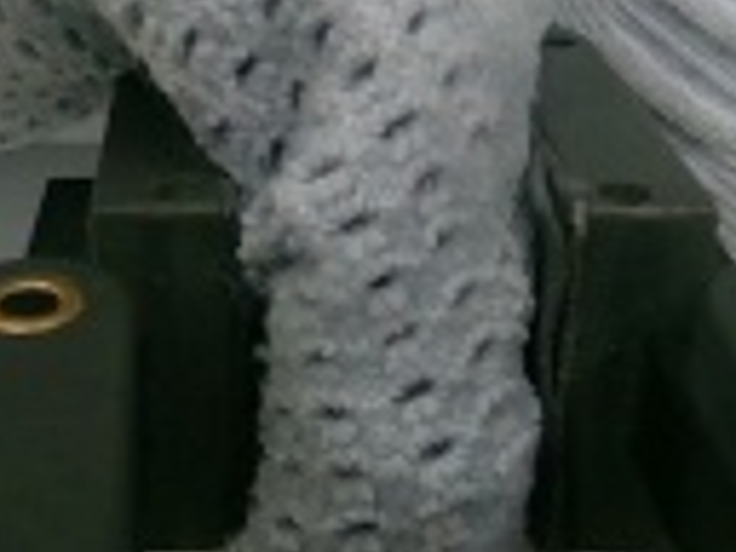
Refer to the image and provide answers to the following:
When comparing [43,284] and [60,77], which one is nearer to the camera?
[43,284]

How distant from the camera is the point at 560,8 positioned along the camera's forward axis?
0.11 meters

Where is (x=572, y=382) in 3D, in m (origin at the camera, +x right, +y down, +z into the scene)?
(0.014, 0.007, 0.087)

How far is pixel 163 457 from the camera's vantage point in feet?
0.28

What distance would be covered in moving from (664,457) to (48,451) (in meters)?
0.04

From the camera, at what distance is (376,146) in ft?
0.27

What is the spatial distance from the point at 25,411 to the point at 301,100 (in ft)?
0.10

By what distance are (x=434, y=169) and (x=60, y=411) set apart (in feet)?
0.10

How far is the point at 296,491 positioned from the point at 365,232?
0.02 metres

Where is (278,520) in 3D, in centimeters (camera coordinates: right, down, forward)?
(-0.7, 1.7, 9.0)

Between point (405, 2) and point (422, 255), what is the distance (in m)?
0.02

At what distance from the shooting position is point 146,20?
3.33 inches

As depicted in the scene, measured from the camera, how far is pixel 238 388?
86 millimetres

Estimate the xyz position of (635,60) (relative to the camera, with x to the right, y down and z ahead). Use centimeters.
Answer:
(2.2, -1.8, 10.7)

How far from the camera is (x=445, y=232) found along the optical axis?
0.08 m

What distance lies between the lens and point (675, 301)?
0.278ft

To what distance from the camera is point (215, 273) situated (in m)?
0.08

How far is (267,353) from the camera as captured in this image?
8.7 centimetres

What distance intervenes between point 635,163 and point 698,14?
2.3 centimetres
